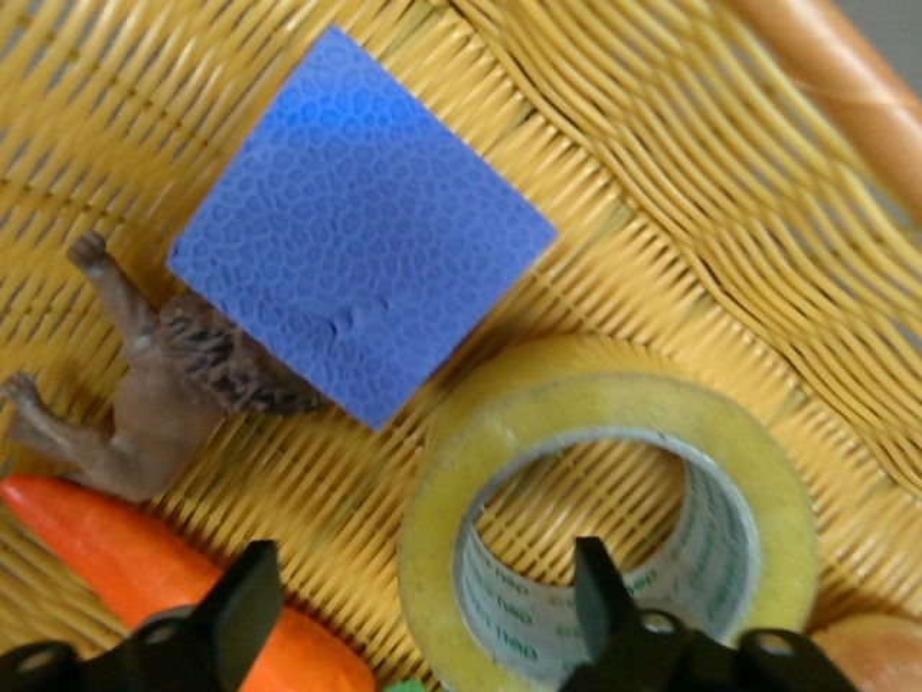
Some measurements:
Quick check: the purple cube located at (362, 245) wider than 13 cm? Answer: no
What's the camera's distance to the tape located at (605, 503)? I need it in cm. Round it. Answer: About 19 cm from the camera.
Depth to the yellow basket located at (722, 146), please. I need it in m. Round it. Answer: It's about 0.13 m away.
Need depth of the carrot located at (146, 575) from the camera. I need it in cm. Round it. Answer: Roughly 17 cm from the viewpoint.
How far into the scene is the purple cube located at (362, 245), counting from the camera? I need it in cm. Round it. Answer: It's 11 cm away.
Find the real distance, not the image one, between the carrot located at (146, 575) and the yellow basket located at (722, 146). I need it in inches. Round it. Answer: I'd say 8 in.
